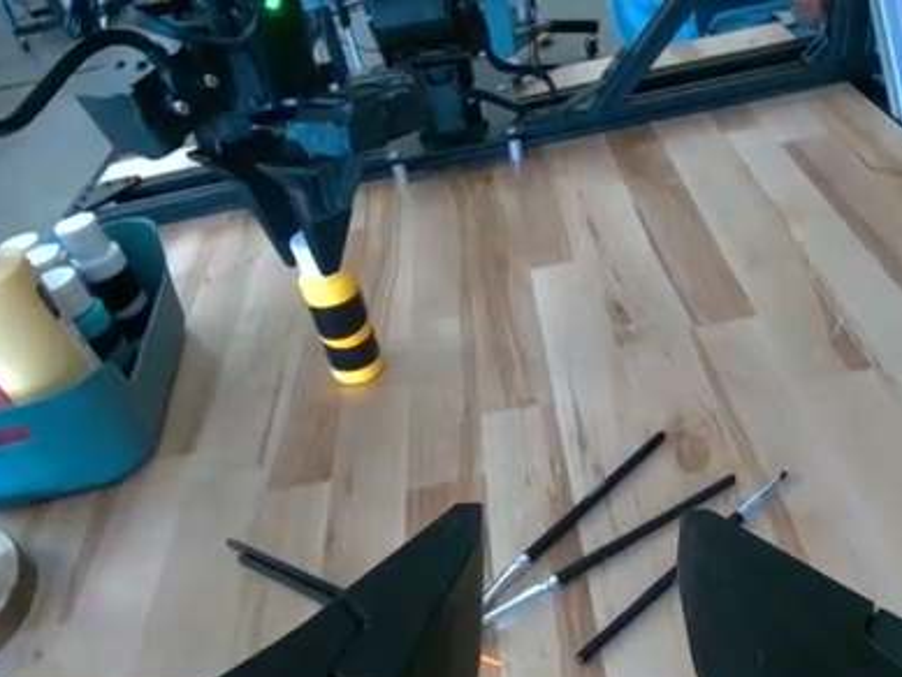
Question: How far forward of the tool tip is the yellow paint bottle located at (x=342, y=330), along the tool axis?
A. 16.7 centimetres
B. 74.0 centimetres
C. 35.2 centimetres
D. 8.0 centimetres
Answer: C. 35.2 centimetres

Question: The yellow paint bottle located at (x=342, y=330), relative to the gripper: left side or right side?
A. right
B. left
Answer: B. left

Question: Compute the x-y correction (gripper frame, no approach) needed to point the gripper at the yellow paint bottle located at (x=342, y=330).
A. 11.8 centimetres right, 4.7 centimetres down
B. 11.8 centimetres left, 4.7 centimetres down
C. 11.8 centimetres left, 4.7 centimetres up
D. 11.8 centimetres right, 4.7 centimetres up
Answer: B. 11.8 centimetres left, 4.7 centimetres down

